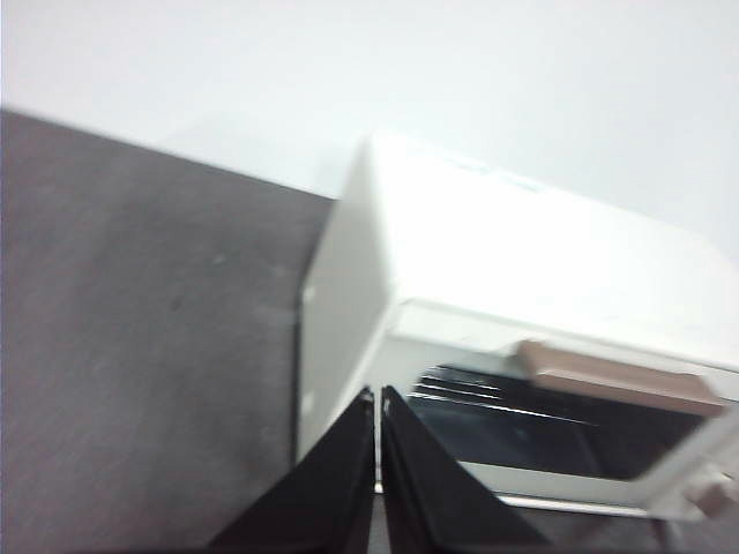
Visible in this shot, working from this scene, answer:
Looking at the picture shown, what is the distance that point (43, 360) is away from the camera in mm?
388

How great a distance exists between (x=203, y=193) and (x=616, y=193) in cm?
57.5

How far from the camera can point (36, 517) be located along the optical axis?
307 millimetres

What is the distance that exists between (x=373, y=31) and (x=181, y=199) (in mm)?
293

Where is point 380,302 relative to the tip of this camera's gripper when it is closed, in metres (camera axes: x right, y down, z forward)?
(0.000, -0.016, 0.152)

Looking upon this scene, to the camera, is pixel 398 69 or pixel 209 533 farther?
pixel 398 69

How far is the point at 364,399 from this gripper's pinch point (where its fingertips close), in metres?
0.02

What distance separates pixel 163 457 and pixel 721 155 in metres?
0.79

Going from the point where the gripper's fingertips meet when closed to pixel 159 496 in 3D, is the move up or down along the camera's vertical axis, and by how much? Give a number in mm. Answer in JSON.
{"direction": "down", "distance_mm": 113}

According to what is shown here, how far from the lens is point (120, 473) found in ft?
1.13

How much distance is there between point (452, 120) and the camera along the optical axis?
0.67 metres

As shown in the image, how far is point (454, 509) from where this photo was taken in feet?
0.23

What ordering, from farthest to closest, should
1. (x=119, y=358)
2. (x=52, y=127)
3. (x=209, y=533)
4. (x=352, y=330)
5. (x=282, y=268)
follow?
(x=52, y=127)
(x=282, y=268)
(x=119, y=358)
(x=209, y=533)
(x=352, y=330)

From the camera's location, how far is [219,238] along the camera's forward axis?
582mm

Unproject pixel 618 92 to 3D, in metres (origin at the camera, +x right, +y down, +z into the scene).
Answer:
(0.302, -0.233, 0.663)

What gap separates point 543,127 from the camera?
26.98 inches

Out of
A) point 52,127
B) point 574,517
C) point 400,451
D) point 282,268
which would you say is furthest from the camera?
point 52,127

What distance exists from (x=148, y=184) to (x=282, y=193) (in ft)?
0.55

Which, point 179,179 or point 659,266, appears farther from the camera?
point 179,179

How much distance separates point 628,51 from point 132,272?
611 millimetres

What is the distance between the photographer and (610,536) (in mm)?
455

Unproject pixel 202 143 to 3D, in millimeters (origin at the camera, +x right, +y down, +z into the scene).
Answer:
(-223, -170, 668)

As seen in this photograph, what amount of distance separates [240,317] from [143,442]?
0.504 ft

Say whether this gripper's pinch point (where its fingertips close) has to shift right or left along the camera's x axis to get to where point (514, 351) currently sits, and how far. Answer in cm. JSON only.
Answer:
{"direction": "right", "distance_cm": 7.7}

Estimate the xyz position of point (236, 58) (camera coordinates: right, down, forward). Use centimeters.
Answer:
(-16.4, -25.4, 60.8)

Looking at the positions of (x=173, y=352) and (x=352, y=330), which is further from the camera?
(x=173, y=352)

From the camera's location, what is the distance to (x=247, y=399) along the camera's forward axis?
0.43 meters
